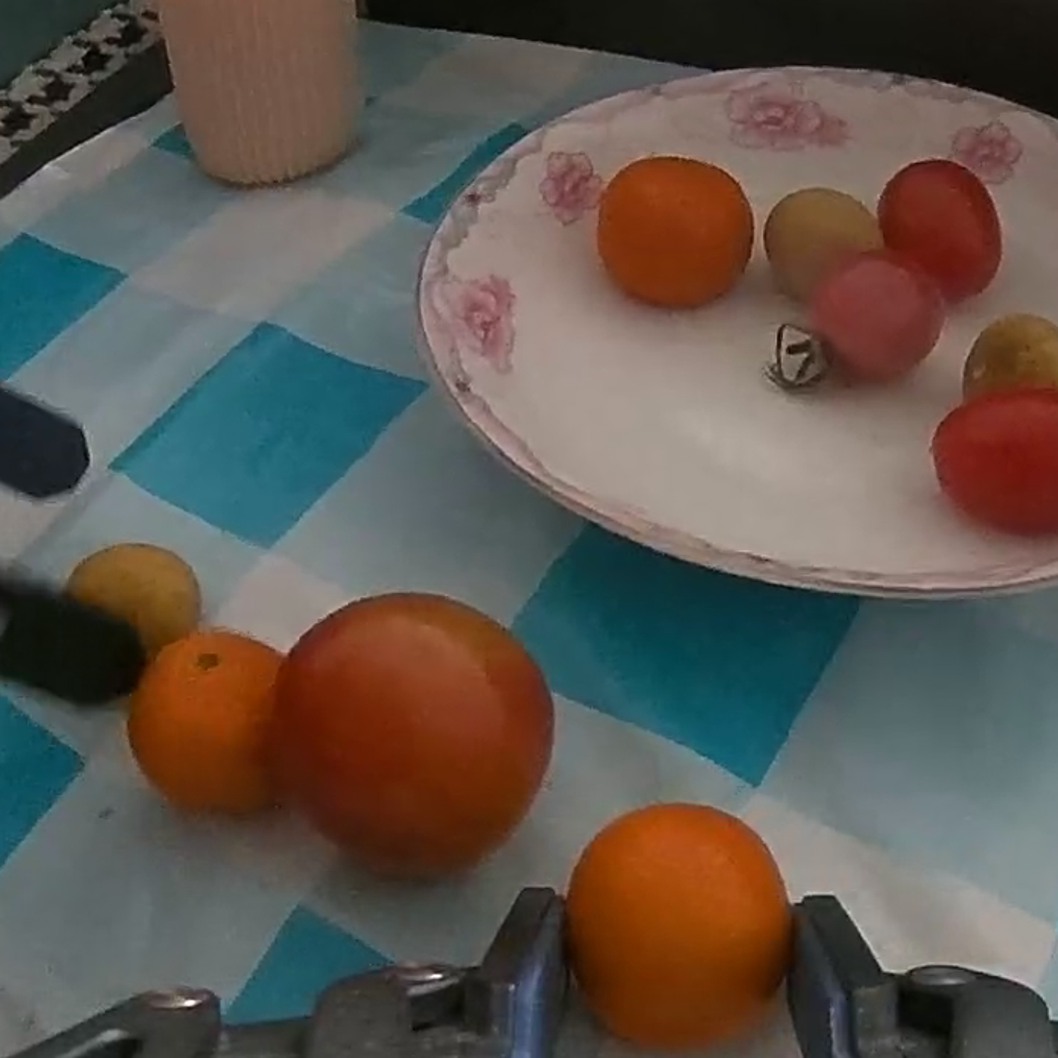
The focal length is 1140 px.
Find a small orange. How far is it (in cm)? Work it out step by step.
Position in the image: (681, 921)
Edge pixels: (674, 802), (685, 1050)
Size in pixels = √((685 − 674)² + (1050 − 802)²) = 248 px
True size ≈ 3.0 cm
Depth = focal length × true size ÷ size in pixels = 1140 × 3.0 ÷ 248 = 13.8 cm
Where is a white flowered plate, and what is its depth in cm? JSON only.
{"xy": [514, 424], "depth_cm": 20.2}
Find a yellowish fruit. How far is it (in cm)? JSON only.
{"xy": [142, 587], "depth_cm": 18.4}
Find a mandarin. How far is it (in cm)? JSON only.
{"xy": [205, 721], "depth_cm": 16.3}
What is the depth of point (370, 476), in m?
0.22
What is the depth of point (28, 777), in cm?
18.2
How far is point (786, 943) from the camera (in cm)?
13.1
